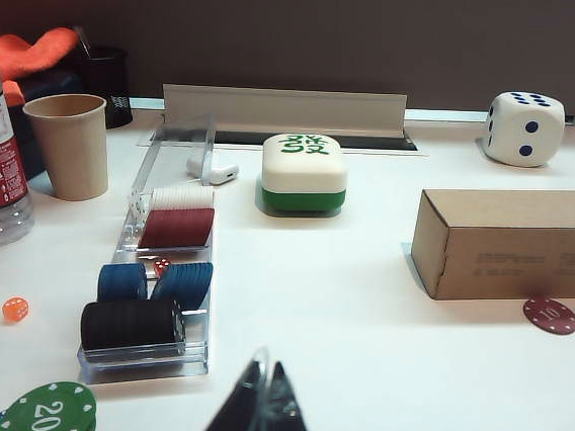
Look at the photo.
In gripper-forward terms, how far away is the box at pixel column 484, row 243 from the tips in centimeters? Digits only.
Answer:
22.2
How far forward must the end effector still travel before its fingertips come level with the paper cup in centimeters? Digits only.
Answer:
34.5
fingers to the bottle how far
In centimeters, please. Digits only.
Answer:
38.8
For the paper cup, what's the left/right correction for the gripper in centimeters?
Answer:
left: 22.0
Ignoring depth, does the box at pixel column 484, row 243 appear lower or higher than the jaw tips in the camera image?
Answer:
higher
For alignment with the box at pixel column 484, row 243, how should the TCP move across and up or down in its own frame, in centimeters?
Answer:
right: 13.8, down: 11.9
